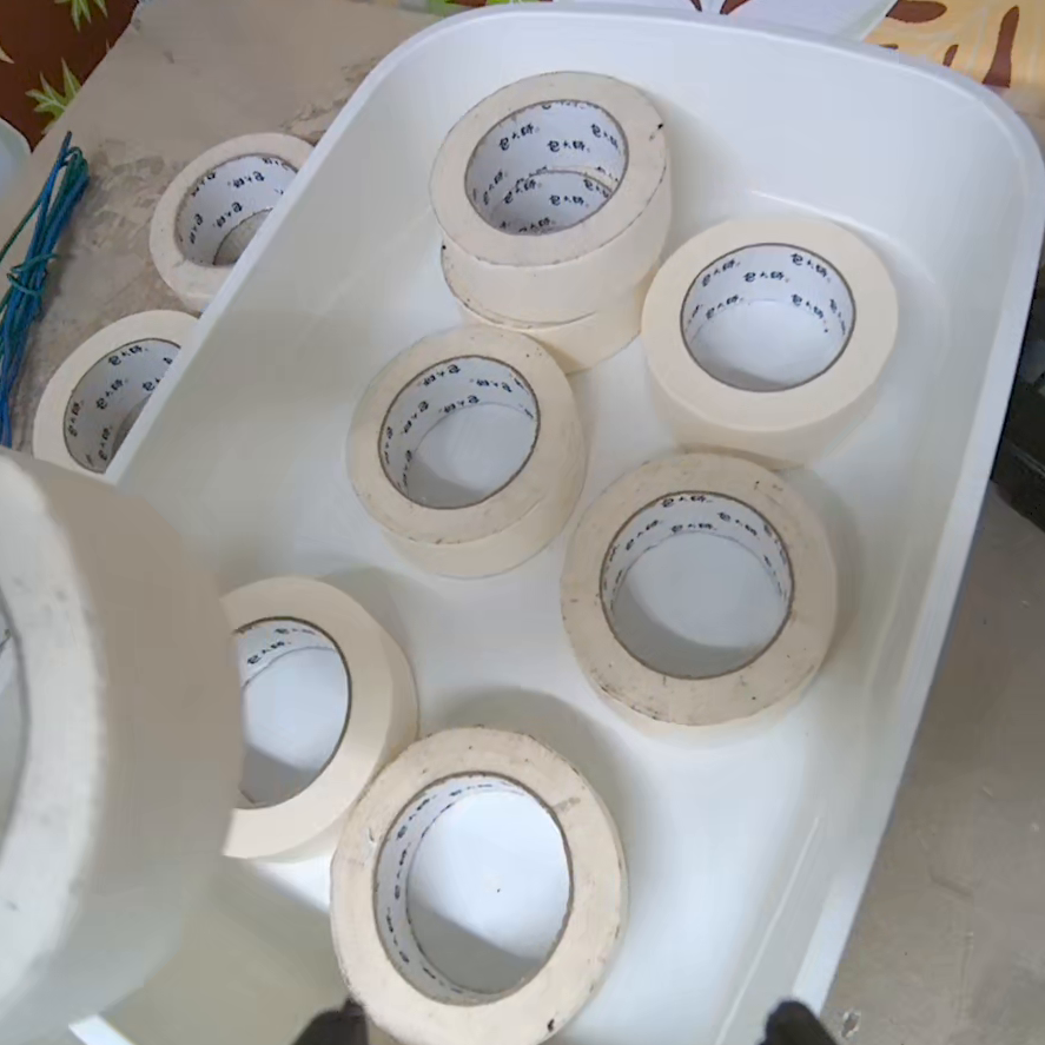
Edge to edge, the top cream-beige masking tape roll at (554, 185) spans 11.3 centimetres.
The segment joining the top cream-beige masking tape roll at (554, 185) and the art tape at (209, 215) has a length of 22.2 centimetres.
